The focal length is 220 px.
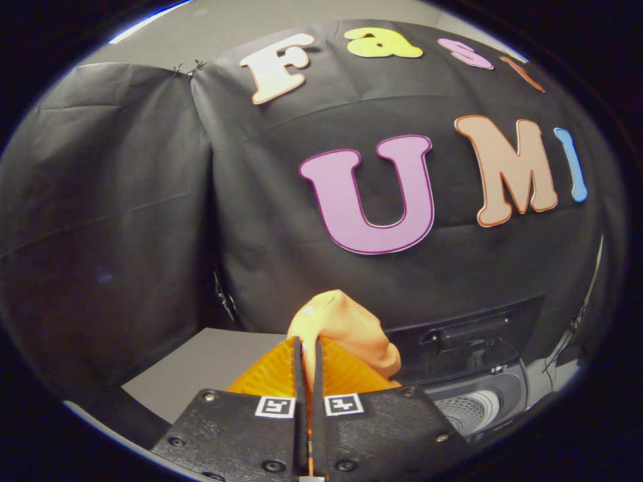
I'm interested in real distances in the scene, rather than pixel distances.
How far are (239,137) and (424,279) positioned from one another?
25.87 inches

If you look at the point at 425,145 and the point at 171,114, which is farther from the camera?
the point at 171,114

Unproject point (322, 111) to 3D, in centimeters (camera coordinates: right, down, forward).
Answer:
(0.7, -36.4, 44.7)

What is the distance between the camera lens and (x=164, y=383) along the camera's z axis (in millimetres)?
216

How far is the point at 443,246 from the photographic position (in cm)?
45.4

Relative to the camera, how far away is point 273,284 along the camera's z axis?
24.00 inches

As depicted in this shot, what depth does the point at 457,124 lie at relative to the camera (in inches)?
13.80

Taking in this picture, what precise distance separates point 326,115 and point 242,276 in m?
0.561

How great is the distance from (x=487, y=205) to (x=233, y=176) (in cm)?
65.9

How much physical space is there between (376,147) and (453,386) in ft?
2.015

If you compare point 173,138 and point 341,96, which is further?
point 173,138

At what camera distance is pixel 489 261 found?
0.420 m

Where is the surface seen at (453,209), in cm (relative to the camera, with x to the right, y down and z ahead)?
(29.7, -8.5, 42.5)

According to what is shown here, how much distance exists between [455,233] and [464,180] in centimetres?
14.1

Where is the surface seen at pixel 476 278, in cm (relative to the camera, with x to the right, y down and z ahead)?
(38.8, 10.0, 44.0)

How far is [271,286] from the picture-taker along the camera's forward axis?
613 mm

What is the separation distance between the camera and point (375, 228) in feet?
1.630

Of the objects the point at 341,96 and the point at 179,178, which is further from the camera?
the point at 179,178

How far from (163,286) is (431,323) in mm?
594

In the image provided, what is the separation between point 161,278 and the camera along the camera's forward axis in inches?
17.00

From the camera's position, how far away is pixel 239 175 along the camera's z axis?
21.91 inches
